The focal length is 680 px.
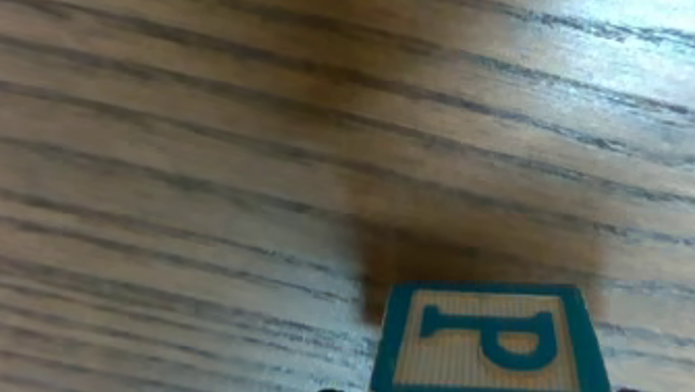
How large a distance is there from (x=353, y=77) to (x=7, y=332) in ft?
0.242

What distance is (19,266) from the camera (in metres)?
0.117

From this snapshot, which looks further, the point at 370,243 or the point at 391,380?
the point at 370,243

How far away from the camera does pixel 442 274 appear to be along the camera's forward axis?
10.5 centimetres

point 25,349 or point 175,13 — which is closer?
point 175,13

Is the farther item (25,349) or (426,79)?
(25,349)

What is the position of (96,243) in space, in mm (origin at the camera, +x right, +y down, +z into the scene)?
(-38, 7, 113)

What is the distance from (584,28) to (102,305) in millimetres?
87

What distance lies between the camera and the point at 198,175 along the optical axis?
4.18 inches

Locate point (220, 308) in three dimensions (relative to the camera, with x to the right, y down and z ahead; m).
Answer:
(-0.020, 0.018, 0.114)

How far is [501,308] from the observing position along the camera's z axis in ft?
0.317

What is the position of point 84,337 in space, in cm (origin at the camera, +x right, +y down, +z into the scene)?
(-4.3, 2.3, 12.0)

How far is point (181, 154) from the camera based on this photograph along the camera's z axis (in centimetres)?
10.5

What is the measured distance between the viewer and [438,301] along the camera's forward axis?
0.099 metres

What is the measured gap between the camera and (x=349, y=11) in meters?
0.093

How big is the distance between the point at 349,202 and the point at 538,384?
0.039 meters

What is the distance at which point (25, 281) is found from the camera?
0.388ft

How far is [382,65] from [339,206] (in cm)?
2.3

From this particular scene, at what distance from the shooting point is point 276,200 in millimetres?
105

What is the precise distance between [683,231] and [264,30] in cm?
6.8

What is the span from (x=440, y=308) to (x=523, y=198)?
0.020 meters
